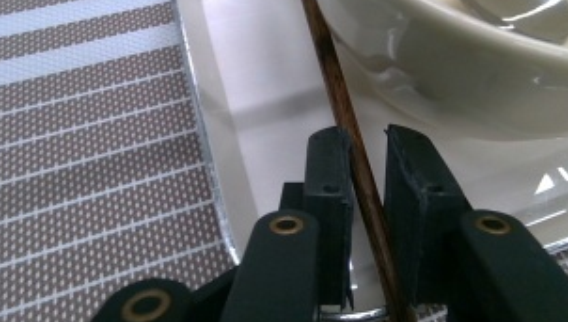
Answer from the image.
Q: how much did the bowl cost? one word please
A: unknown
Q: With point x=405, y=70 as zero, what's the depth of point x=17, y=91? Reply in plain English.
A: It's 5.8 cm farther away.
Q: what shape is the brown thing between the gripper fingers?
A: it's long, thin and straight, like a stick.
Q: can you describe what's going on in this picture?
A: a dark gripper has its two fingers on either side of a thin brown stick over a white tray. a glossy cream bowl sits on the tray at the upper right. the tray rests on a brownish woven surface with white stripes.
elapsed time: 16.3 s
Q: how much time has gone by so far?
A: 16.3 s have gone by.
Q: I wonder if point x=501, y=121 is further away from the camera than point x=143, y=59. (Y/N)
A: N.
